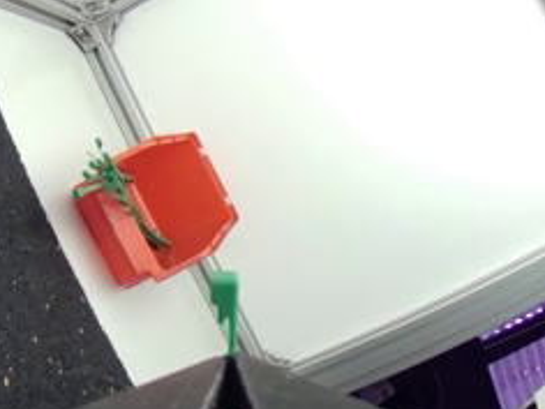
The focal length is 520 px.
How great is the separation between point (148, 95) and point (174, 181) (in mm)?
200

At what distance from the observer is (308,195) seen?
0.855 meters

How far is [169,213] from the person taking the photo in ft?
2.494

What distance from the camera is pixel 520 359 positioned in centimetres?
247.9

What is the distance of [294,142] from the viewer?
84.8 cm

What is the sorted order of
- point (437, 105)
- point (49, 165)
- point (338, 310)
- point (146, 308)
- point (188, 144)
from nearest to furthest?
point (49, 165)
point (146, 308)
point (188, 144)
point (437, 105)
point (338, 310)

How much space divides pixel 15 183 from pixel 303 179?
0.496 meters

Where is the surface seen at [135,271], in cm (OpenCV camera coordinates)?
(-14.9, 7.3, 55.4)

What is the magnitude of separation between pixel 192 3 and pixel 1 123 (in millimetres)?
469

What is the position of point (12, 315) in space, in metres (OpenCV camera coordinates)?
(-0.204, 0.087, 0.371)

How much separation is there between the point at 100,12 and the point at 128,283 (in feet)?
1.595

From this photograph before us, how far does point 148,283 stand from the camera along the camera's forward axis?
67.6 centimetres

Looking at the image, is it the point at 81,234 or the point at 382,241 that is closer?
the point at 81,234

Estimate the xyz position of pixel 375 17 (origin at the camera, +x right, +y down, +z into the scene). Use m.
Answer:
(0.171, -0.305, 0.809)

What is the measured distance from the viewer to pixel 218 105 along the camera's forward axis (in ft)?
2.801

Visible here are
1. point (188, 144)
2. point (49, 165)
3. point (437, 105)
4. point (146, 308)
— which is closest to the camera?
point (49, 165)

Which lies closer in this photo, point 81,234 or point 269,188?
point 81,234

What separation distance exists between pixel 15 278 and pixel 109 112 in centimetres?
48.7

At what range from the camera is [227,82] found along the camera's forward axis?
2.782 ft

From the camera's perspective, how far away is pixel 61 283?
0.459m

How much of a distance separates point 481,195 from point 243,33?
0.474 metres

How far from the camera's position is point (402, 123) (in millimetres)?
825
